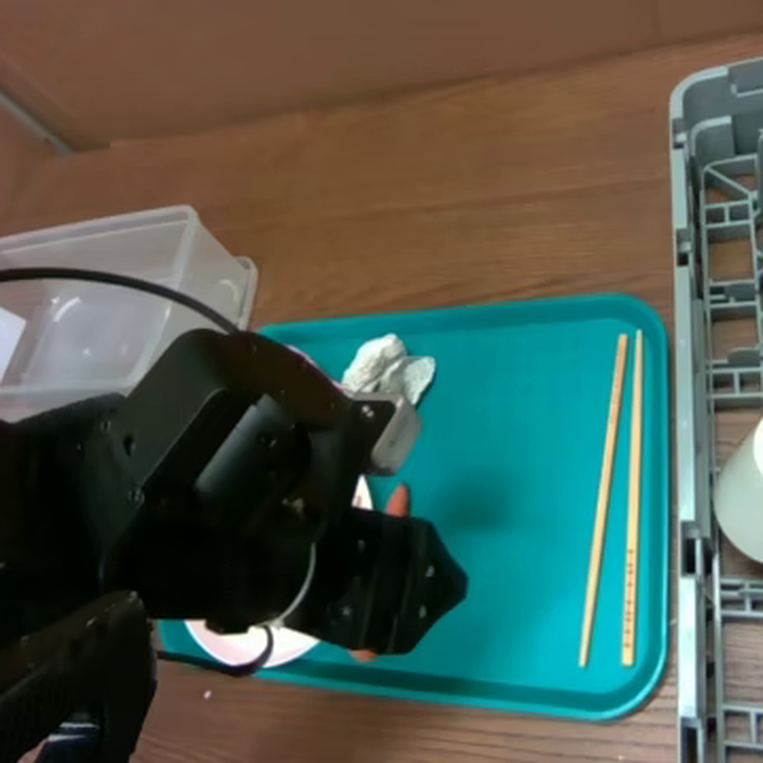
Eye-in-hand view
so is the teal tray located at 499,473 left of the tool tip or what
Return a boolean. False
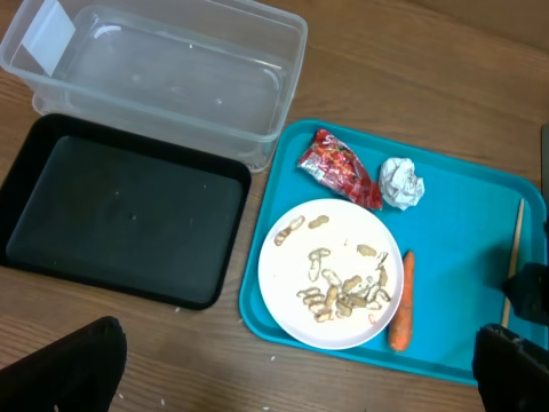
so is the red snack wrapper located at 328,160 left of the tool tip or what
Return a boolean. False
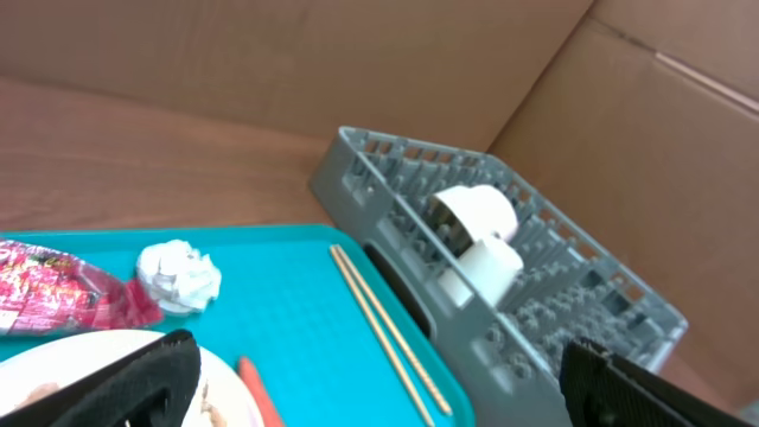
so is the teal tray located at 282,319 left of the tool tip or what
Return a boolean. True
